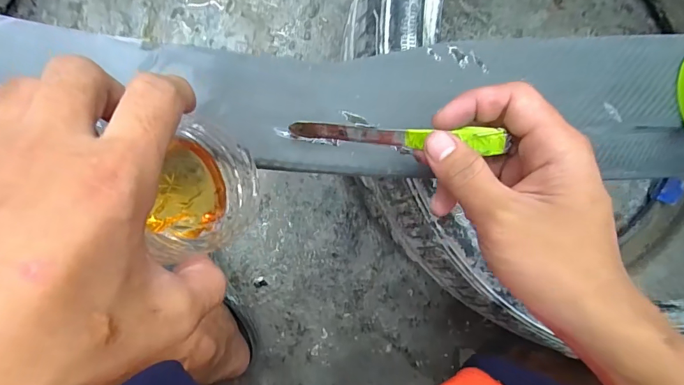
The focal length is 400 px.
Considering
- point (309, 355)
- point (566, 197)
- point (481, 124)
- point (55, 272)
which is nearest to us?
point (55, 272)

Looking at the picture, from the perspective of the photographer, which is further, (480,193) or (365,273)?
(365,273)

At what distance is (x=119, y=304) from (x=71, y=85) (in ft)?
0.270

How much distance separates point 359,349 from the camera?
1.950ft

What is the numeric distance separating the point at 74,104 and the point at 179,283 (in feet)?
0.257

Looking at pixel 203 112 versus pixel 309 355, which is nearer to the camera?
pixel 203 112

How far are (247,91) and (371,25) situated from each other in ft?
0.489

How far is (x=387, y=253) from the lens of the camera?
59.8 centimetres

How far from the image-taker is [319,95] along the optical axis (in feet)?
0.899

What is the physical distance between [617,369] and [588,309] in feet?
0.131

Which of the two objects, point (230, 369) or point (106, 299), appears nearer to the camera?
point (106, 299)

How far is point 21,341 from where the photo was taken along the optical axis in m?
0.114

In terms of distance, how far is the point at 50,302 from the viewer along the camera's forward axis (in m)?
0.119

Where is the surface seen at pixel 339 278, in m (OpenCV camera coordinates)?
(-0.004, 0.129, 0.591)

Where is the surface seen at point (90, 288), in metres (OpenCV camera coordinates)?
(-0.080, 0.031, 0.129)

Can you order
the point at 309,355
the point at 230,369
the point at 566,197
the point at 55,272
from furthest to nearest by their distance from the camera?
the point at 309,355
the point at 230,369
the point at 566,197
the point at 55,272

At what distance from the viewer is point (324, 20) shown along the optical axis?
58.2 cm

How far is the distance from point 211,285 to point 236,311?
1.194ft

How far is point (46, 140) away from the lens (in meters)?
0.137

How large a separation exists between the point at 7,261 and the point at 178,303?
0.060 meters

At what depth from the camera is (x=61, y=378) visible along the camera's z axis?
4.82 inches

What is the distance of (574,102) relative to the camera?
0.289 meters

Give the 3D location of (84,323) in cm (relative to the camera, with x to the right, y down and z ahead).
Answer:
(-8.1, 4.2, 12.7)
